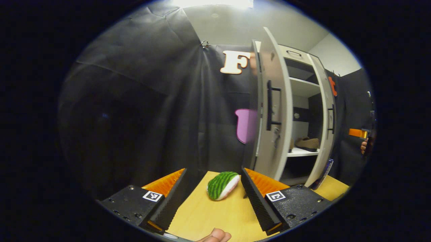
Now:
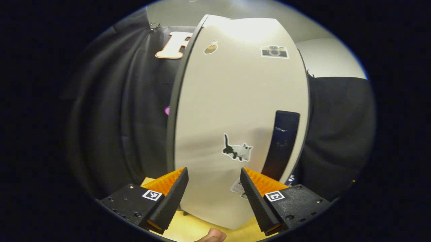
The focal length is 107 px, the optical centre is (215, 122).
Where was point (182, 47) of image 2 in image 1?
[238, 64]
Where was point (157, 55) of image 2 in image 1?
[221, 70]
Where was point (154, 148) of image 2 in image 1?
[223, 142]
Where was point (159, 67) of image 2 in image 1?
[225, 79]
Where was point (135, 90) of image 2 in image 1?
[208, 97]
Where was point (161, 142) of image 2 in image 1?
[230, 137]
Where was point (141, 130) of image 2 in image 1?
[214, 128]
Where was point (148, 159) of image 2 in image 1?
[215, 152]
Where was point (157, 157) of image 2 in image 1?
[224, 151]
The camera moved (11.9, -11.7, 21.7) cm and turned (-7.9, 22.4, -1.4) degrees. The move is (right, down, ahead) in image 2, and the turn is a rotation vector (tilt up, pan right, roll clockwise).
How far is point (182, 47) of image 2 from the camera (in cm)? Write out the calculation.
Match in image 1: (238, 64)
Lens distortion: too large to triangulate
Depth ≈ 48.9 cm
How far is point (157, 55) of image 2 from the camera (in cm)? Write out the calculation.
Match in image 1: (221, 70)
Lens distortion: too large to triangulate
Depth ≈ 45.8 cm
